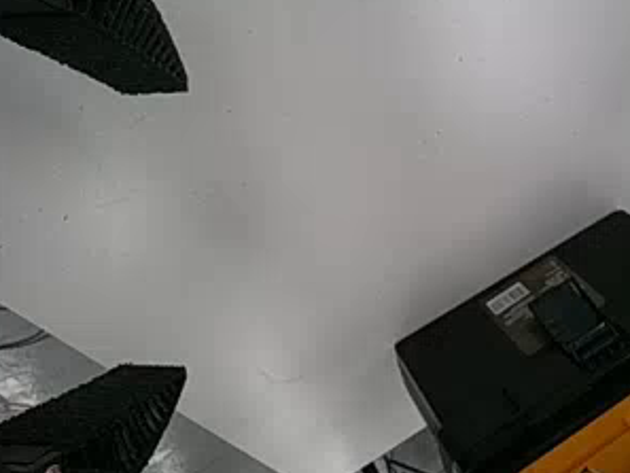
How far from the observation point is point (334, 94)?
27.1cm

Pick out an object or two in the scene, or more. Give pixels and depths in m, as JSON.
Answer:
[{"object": "label", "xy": [525, 331], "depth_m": 0.462}, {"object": "barcode", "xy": [510, 298], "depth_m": 0.492}]

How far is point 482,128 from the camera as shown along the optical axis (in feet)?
1.12

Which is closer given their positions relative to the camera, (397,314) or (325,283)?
(325,283)

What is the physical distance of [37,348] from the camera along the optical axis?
1.33m

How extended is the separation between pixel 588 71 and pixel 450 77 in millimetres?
143

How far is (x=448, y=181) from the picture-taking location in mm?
366

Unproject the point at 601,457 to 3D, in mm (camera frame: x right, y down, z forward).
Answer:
(357, 276, 542)

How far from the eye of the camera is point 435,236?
40.8cm

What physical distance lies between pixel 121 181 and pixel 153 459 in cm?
190.7

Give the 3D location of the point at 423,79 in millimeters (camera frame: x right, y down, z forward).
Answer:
(70, -102, 290)

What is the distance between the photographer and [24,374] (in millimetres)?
1371

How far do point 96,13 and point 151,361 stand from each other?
0.931 feet

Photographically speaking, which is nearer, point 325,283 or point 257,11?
point 257,11

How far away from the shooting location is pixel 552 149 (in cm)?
39.6

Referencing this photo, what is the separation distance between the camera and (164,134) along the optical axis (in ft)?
0.81

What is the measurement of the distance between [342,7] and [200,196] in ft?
0.44

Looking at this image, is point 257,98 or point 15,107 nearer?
point 15,107
